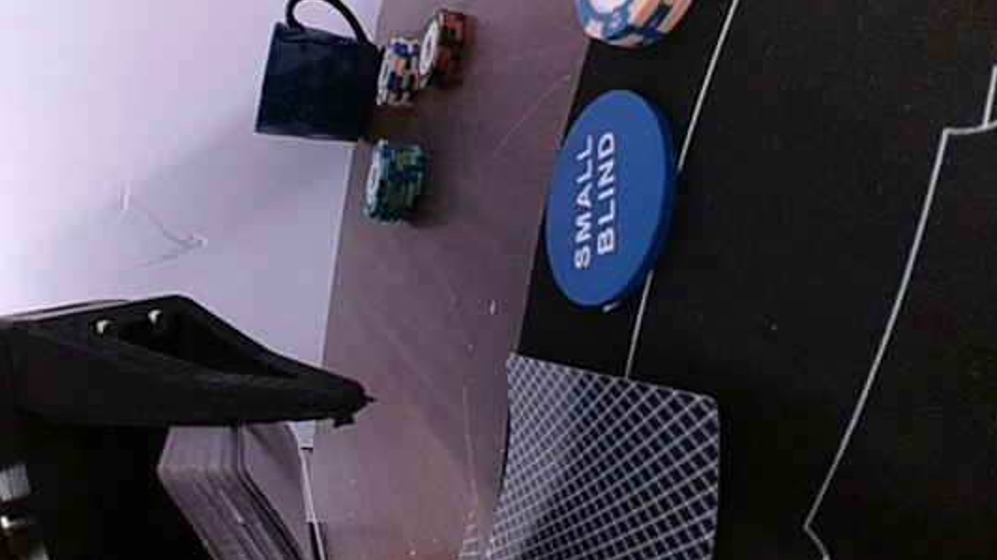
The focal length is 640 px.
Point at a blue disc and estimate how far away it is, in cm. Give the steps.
Position in the image: (610, 216)
Edges: (591, 305), (633, 94)
Span in pixels = √((633 - 591)² + (305 - 94)²) = 215 px
Actual span ≈ 4.7 cm
Depth = focal length · actual span / span in pixels = 640 · 4.7 / 215 = 14.0 cm
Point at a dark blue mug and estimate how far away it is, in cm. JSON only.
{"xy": [321, 75], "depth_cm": 43.5}
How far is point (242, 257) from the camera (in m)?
0.59
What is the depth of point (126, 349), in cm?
12.4
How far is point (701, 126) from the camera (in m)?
0.11
